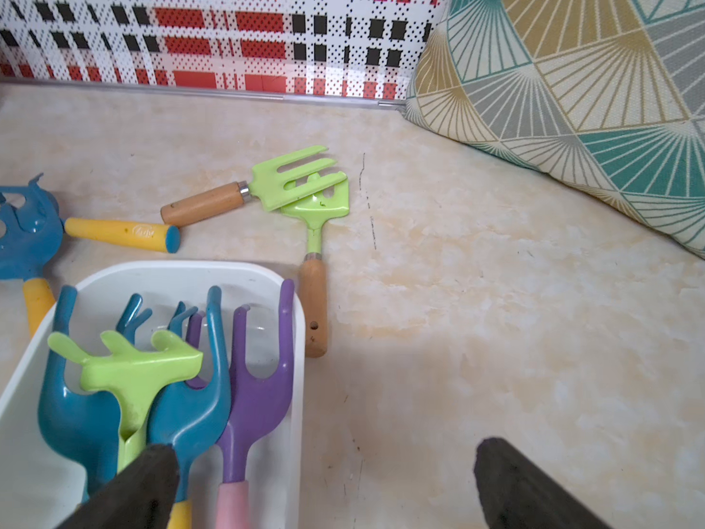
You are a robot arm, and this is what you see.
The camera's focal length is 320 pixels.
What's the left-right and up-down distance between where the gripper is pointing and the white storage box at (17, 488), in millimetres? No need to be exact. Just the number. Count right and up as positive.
[-169, -86]

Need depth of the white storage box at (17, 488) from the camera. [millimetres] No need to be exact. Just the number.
177

